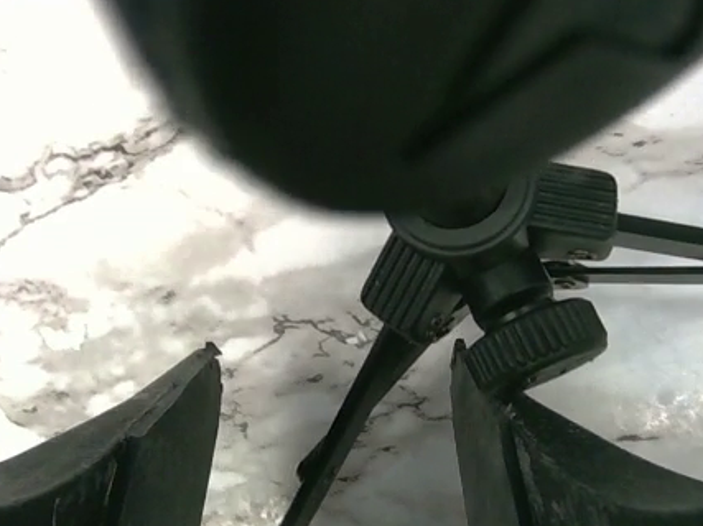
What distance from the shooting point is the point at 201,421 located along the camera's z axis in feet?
0.423

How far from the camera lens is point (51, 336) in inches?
7.60

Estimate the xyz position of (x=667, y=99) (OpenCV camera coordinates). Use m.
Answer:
(0.078, -0.041, 0.159)

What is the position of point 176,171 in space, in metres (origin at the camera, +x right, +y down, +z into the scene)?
(-0.052, -0.027, 0.194)

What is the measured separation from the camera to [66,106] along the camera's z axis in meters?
0.213

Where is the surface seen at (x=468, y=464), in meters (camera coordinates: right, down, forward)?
(0.023, 0.039, 0.125)

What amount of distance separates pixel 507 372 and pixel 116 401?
4.80 inches

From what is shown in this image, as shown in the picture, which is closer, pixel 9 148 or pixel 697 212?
pixel 697 212

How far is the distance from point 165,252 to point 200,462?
0.079m

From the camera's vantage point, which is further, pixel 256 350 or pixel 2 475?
pixel 256 350

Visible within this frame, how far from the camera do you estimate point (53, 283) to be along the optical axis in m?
0.197

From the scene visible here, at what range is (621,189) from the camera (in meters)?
0.157

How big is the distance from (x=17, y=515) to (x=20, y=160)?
17.9 cm

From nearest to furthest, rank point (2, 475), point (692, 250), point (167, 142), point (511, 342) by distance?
point (2, 475), point (511, 342), point (692, 250), point (167, 142)

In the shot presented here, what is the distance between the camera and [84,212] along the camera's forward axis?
20.0cm

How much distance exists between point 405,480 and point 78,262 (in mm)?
117

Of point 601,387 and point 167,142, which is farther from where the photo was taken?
point 167,142

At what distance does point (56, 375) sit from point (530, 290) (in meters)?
0.145

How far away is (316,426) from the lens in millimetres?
164

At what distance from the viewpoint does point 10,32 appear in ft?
0.746

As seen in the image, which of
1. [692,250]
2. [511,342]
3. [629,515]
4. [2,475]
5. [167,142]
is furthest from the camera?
[167,142]

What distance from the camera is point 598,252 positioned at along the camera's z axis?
0.112 m

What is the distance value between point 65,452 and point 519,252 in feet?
0.248
